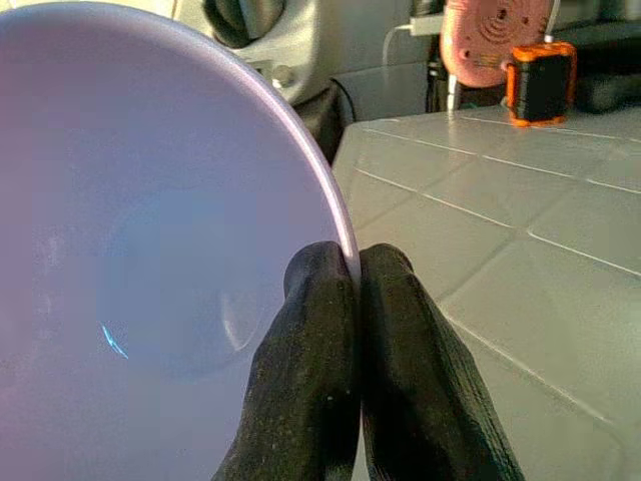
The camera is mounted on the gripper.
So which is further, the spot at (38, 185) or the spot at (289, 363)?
The spot at (38, 185).

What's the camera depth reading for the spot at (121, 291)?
About 0.147 meters.

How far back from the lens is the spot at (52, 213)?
About 0.138 meters.

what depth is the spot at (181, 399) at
About 0.140 meters.

